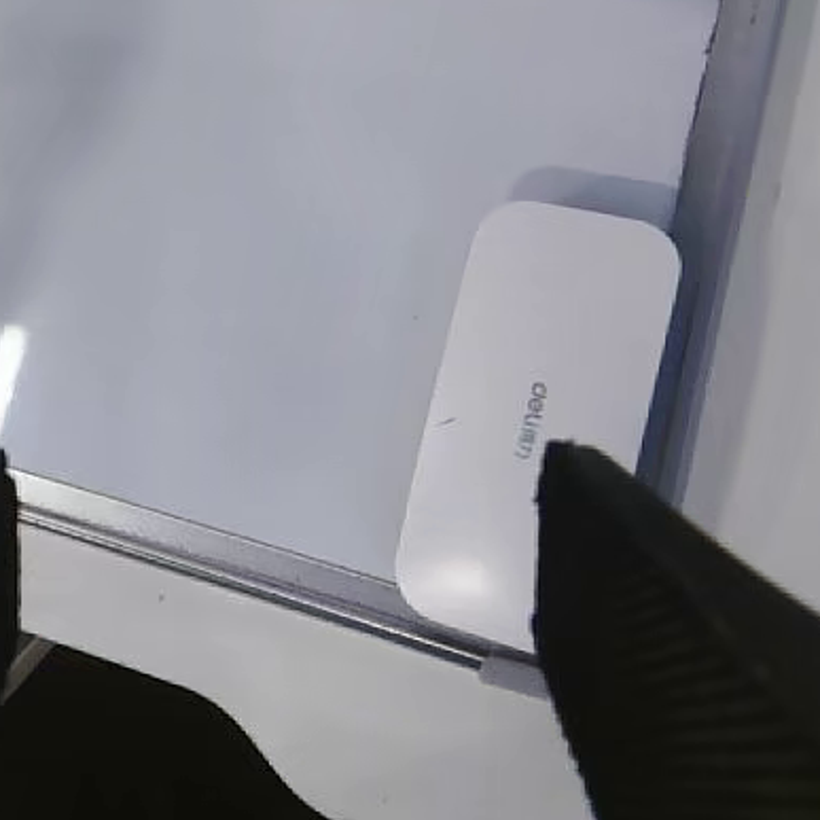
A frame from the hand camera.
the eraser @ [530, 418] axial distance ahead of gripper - 16.7 cm
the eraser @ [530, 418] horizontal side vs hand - right
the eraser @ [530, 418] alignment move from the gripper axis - 8.1 cm to the right and 9.0 cm down
